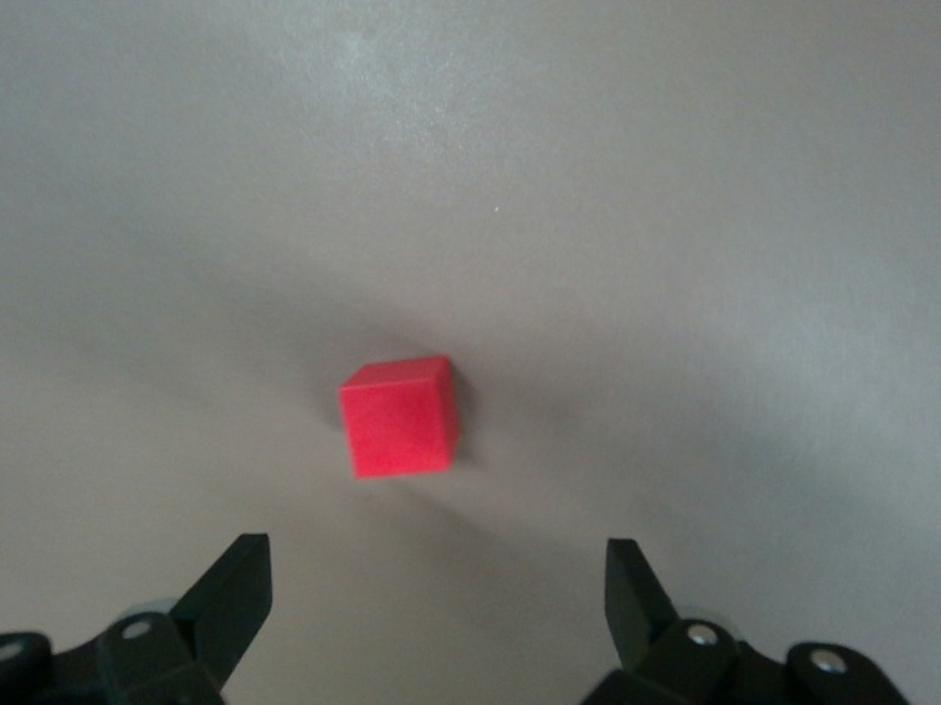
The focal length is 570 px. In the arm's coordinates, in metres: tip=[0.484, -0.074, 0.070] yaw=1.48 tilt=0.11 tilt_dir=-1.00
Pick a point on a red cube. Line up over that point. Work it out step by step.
Red cube: pixel (397, 404)
Where the gripper would land: (460, 498)
Error right in the picture: about -0.015 m
Error up in the picture: about 0.046 m
Picture right, in the arm's axes = (cos(yaw), sin(yaw)) = (cos(1.48), sin(1.48)) = (0.091, 0.996)
Picture up, in the arm's axes = (-sin(yaw), cos(yaw)) = (-0.996, 0.091)
Move = error right * picture right + error up * picture up = -0.015 * (0.091, 0.996) + 0.046 * (-0.996, 0.091) = (-0.047, -0.011) m
Goal = tip + move = (0.484, -0.074) + (-0.047, -0.011) = (0.437, -0.085) m
Distance to move = sqrt((-0.047)^2 + (-0.011)^2) = 0.048 m
Already lined up (within 0.02 m)? 0.048 >= 0.02, so no
